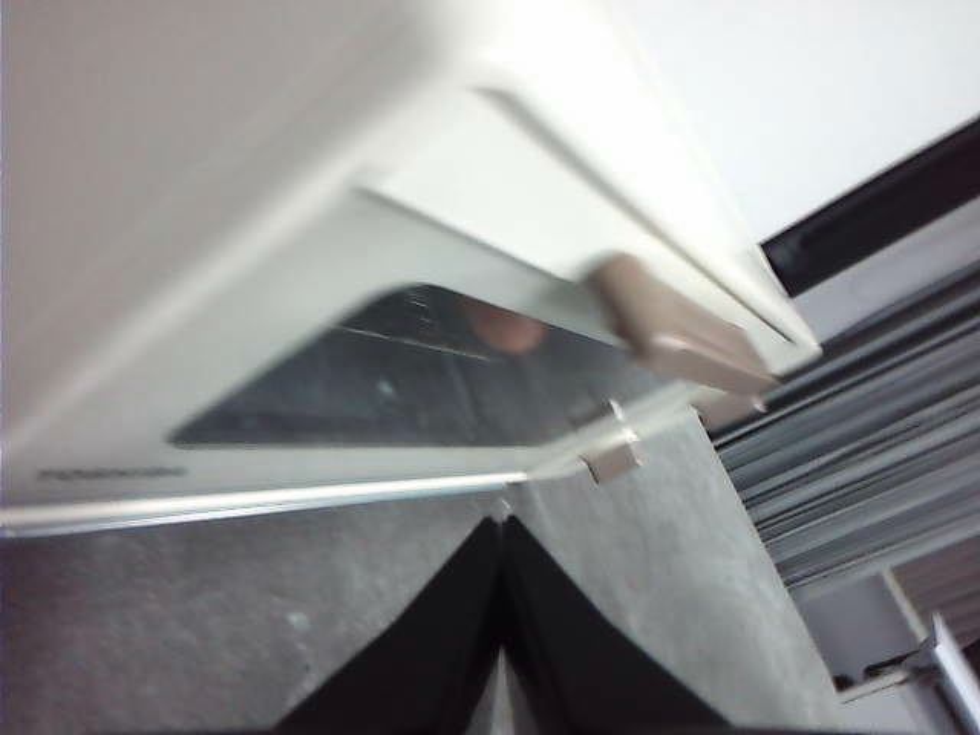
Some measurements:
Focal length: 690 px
[INFO] the tan door handle at (x=685, y=343) left or right of hand: right
[INFO] gripper approach distance the tan door handle at (x=685, y=343): 54 millimetres
[INFO] the tan door handle at (x=685, y=343) vertical alignment error from the tool axis, hand camera: 18 millimetres up
